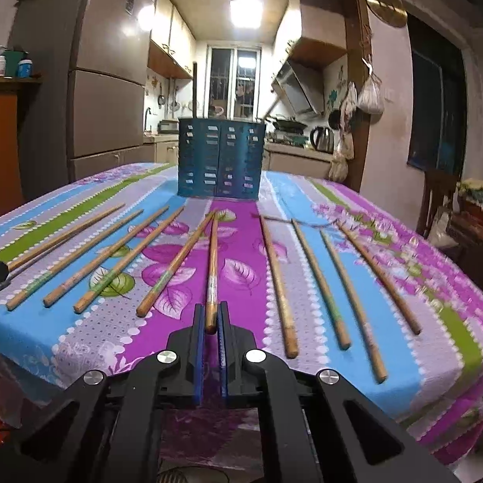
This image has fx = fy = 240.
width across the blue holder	14.4 cm
